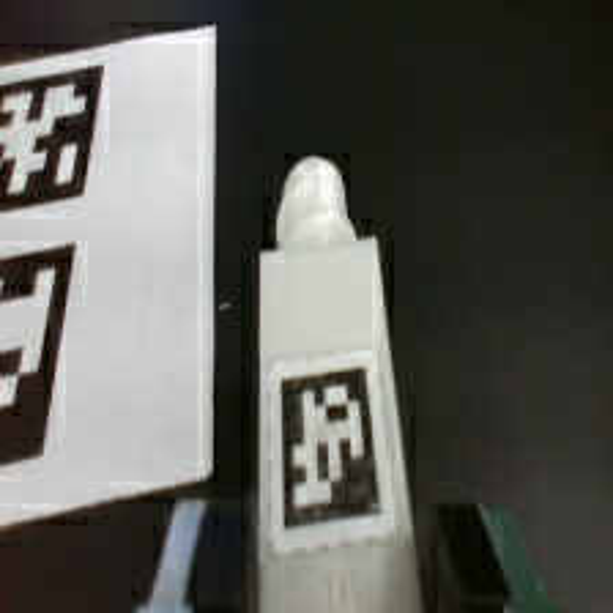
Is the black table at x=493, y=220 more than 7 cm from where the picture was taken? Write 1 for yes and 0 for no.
1
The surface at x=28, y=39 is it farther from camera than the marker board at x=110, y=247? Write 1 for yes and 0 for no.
1
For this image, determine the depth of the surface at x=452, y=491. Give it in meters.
0.119 m
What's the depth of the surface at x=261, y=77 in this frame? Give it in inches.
7.4 in
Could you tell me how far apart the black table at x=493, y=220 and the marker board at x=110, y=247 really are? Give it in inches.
5.4 in
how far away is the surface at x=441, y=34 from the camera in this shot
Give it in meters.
0.197 m
